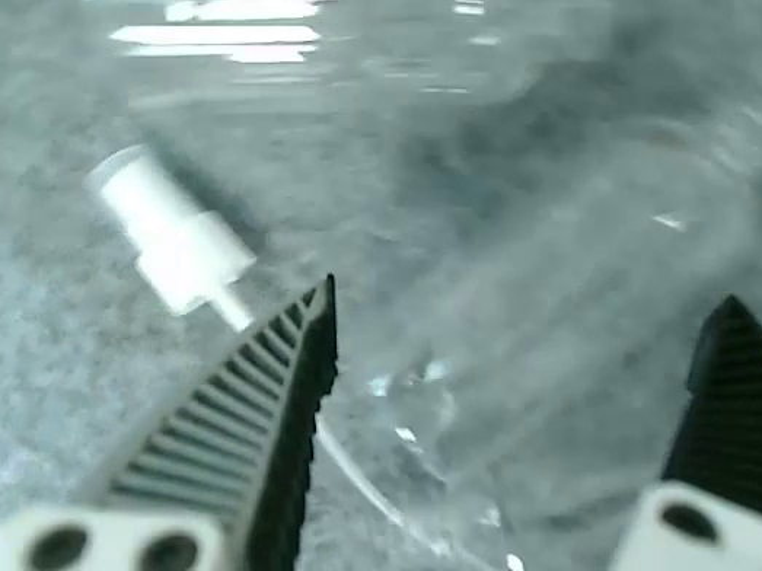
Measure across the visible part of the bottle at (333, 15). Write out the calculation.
True size ≈ 13.7 cm
Opposite edges: (97, 21), (610, 10)
Size in pixels = √((610 − 97)² + (21 − 10)²) = 513 px
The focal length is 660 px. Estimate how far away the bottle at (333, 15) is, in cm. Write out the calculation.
Depth = focal length × true size / size in pixels = 660 × 13.7 / 513 = 17.6 cm
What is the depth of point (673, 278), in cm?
16.6
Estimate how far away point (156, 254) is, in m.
0.165
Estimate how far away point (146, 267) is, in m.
0.165
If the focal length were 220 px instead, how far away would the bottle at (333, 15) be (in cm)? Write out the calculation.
Depth = focal length × true size / size in pixels = 220 × 13.7 / 513 = 5.9 cm
